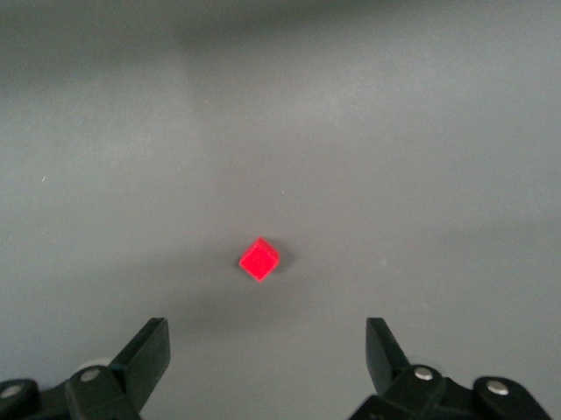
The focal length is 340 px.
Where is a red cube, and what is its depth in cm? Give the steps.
Position in the image: (259, 260)
Endpoints: (248, 273), (271, 247)
Span in pixels = sqrt((271 - 248)^2 + (273 - 247)^2) = 35 px
Real span: about 4.4 cm
Depth = focal length * real span / span in pixels = 340 * 4.4 / 35 = 42.7 cm
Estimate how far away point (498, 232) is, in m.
0.44
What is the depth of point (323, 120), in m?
0.42
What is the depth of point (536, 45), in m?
0.41
